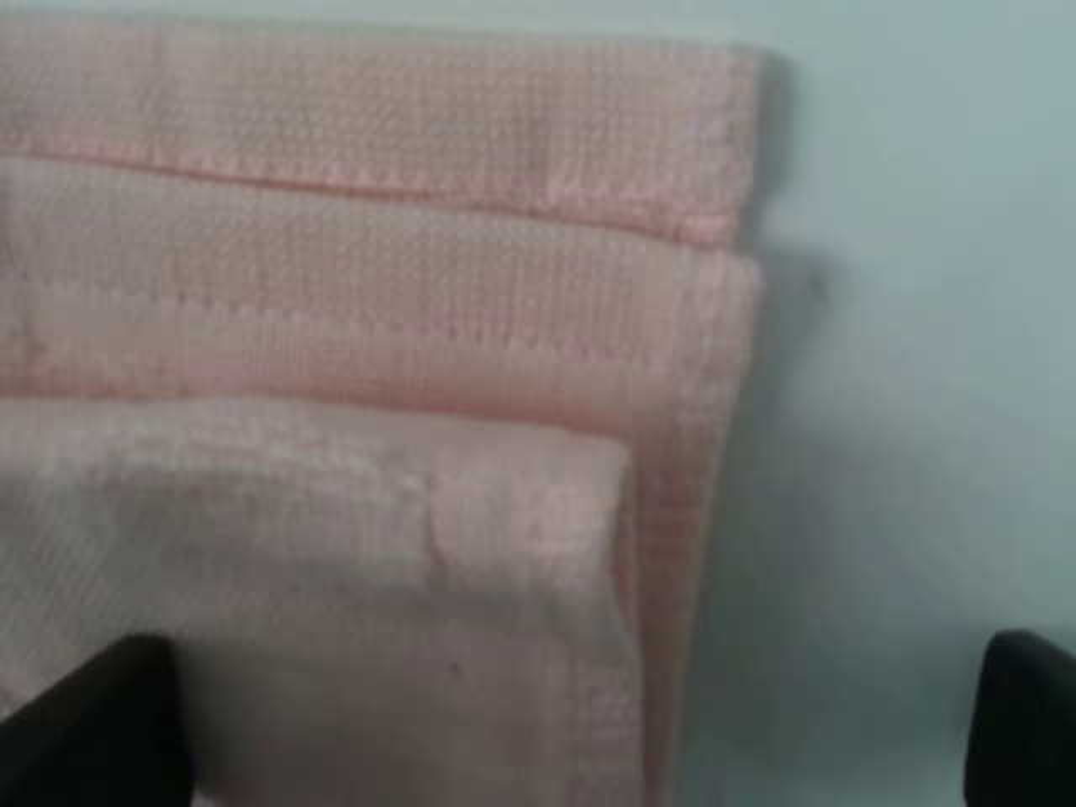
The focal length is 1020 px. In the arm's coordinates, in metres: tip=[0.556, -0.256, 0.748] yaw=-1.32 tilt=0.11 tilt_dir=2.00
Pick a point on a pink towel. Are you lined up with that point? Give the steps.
Pink towel: pixel (195, 251)
Spot straight below the gripper: (563, 663)
Gap right in the picture ≈ -0.046 m
Gap up in the picture ≈ 0.044 m
Picture right, in the arm's axes = (cos(yaw), sin(yaw)) = (cos(-1.32), sin(-1.32)) = (0.248, -0.969)
Picture up, in the arm's axes = (-sin(yaw), cos(yaw)) = (0.969, 0.248)
Move = gap right × picture right + gap up × picture up = -0.046 × (0.248, -0.969) + 0.044 × (0.969, 0.248) = (0.031, 0.055) m
New position = tip + move = (0.556, -0.256) + (0.031, 0.055) = (0.587, -0.201) m
Distance to move = √(0.031² + 0.055²) = 0.063 m
Lined up (within 0.02 m)? 0.063 ≥ 0.02, so no
